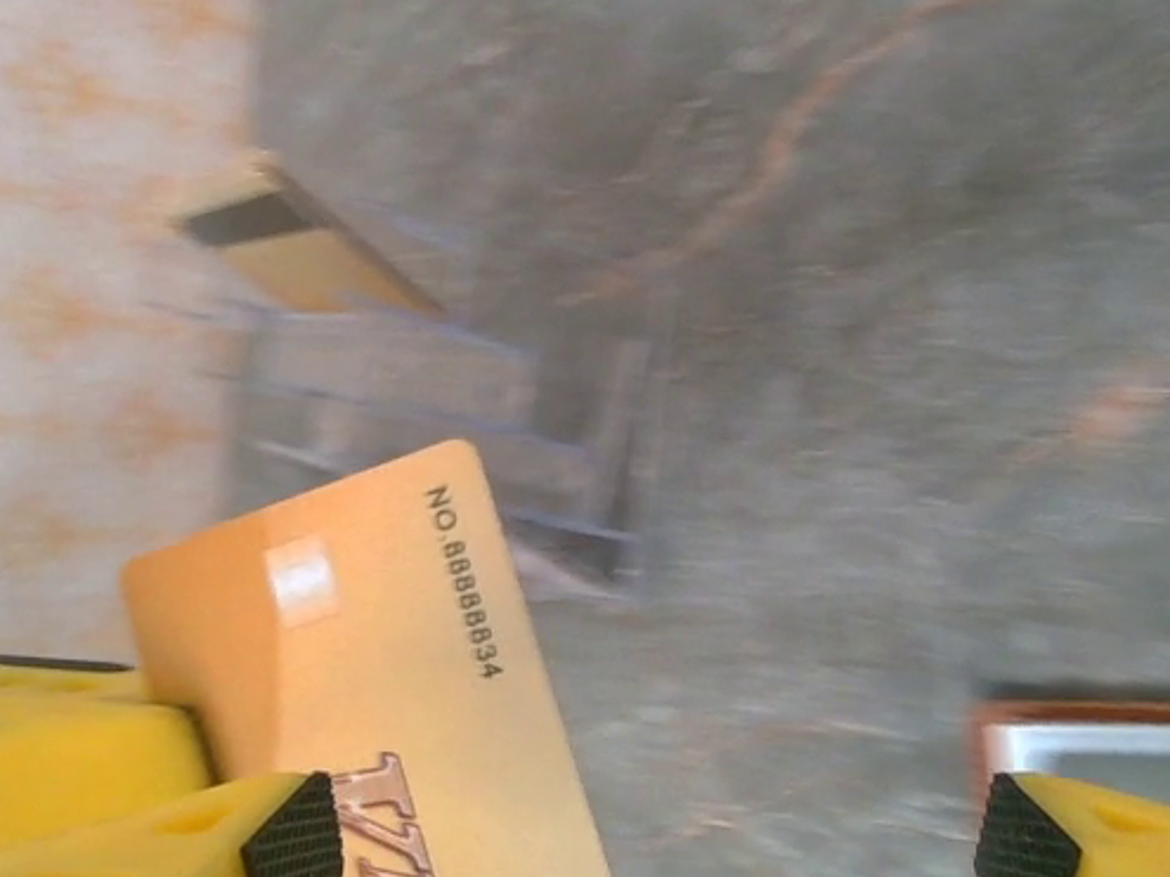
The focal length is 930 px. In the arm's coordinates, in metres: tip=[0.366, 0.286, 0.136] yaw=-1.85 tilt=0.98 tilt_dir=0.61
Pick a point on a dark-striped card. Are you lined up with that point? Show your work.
Dark-striped card: at (299, 239)
Spot straight below the gripper: (1137, 696)
Offset right in the picture ≈ -0.149 m
Offset up in the picture ≈ 0.104 m
Picture right, in the arm's axes = (cos(yaw), sin(yaw)) = (cos(-1.85), sin(-1.85)) = (-0.276, -0.961)
Picture up, in the arm's axes = (-sin(yaw), cos(yaw)) = (0.961, -0.276)
Move = offset right · picture right + offset up · picture up = -0.149 · (-0.276, -0.961) + 0.104 · (0.961, -0.276) = (0.141, 0.114) m
New position = tip + move = (0.366, 0.286) + (0.141, 0.114) = (0.507, 0.400) m
Length of the move = √(0.141² + 0.114²) = 0.181 m
Lined up (within 0.02 m)? 0.181 ≥ 0.02, so no
